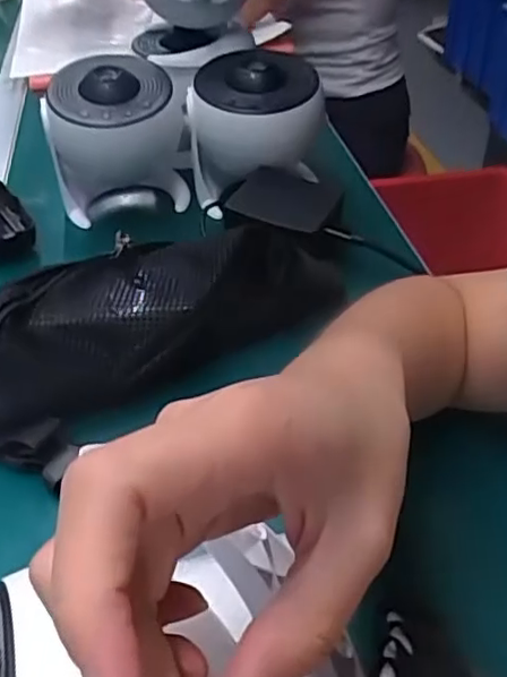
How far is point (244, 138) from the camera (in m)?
0.537
